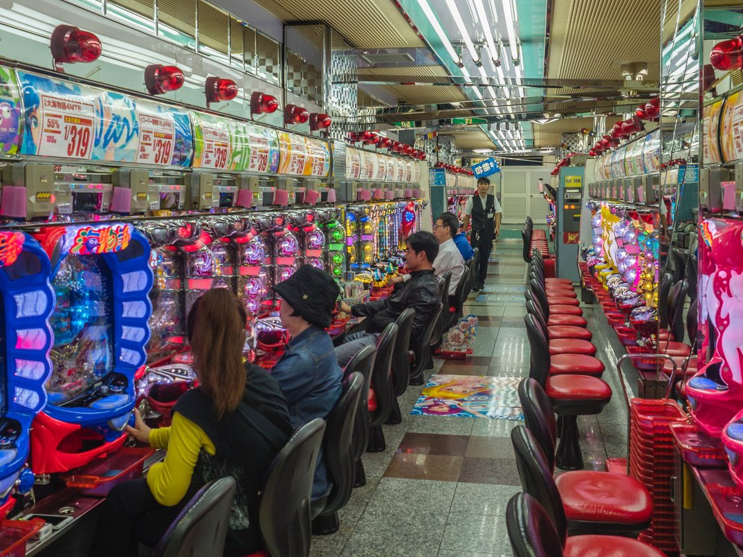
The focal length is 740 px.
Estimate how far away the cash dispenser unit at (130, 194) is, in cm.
308.6
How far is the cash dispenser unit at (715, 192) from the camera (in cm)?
309.8
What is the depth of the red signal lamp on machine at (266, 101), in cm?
487.9
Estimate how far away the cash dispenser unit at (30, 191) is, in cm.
243.0
